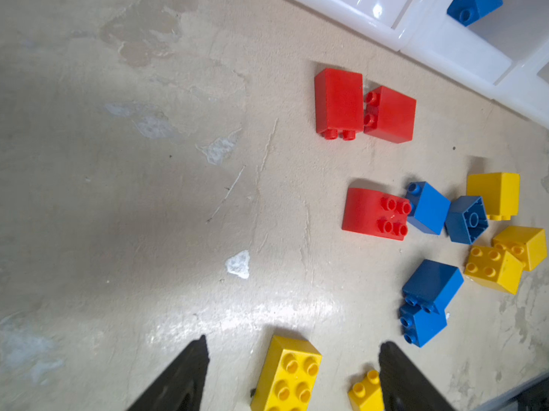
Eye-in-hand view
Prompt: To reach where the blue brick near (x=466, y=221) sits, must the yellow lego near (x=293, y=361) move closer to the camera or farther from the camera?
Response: farther

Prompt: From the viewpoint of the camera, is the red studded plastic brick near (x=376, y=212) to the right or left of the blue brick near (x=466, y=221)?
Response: left

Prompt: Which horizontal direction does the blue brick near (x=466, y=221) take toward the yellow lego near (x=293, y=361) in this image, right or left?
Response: left

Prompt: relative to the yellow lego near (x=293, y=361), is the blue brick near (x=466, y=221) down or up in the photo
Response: up

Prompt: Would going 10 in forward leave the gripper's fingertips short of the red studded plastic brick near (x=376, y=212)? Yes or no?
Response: no

